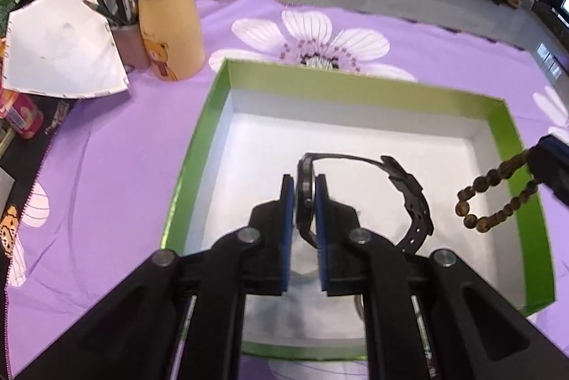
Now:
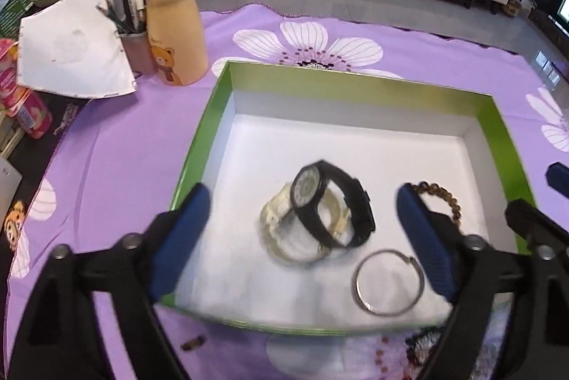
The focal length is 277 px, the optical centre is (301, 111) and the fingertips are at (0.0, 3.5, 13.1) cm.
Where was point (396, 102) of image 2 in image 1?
[404, 104]
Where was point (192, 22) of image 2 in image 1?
[187, 14]
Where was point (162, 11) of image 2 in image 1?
[154, 2]
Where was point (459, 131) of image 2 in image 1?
[468, 133]
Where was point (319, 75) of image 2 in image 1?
[322, 75]
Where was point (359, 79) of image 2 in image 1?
[366, 80]
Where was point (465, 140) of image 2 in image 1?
[473, 143]
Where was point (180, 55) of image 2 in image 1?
[174, 49]
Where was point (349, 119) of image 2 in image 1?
[354, 120]
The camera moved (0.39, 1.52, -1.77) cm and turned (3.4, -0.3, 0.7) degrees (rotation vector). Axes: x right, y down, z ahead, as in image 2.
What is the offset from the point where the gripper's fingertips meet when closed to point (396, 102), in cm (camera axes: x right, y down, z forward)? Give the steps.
Match in image 1: (404, 104)
Lens distortion: small
Corrected for the turn = (404, 104) rotated by (-3.4, 0.3, -0.7) degrees = (406, 119)
Parallax in y = 119 − 102 = 17 px
Pixels from centre = 119 − 111 = 8 px
Depth = (focal length × move down − pixels from centre × move ahead) / parallax = (277 × 1.52 − 8 × (-1.77)) / 17 = (421.04 − (-14.16)) / 17 = 435.2 / 17 = 25.6 cm
Right of the camera ≈ 9.1 cm
Down from the camera ≈ -0.9 cm
Offset = (right, down, depth) − fingertips = (9.1, -0.9, 25.6) − (0.0, 3.5, 13.1) = (9.1, -4.4, 12.5) cm
Is that point where the fingertips would close? no
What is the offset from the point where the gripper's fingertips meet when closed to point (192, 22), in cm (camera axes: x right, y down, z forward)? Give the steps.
Match in image 1: (187, 14)
Lens distortion: too large to triangulate
Estimated depth ≈ 28.0 cm
Right of the camera ≈ -12.2 cm
Down from the camera ≈ -9.9 cm
Offset = (right, down, depth) − fingertips = (-12.2, -9.9, 28.0) − (0.0, 3.5, 13.1) = (-12.2, -13.4, 14.9) cm
Is that point where the fingertips would close? no
